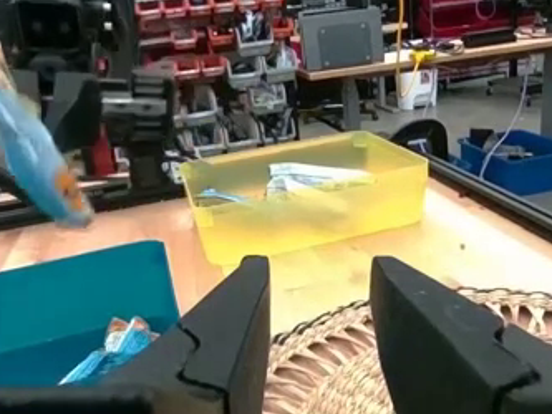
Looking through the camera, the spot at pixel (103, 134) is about four hundred twenty-nine millimetres away.
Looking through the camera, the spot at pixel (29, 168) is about three hundred fifteen millimetres away.
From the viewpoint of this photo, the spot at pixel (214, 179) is six hundred seventy-four millimetres away.
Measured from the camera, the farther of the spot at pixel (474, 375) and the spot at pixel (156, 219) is the spot at pixel (156, 219).
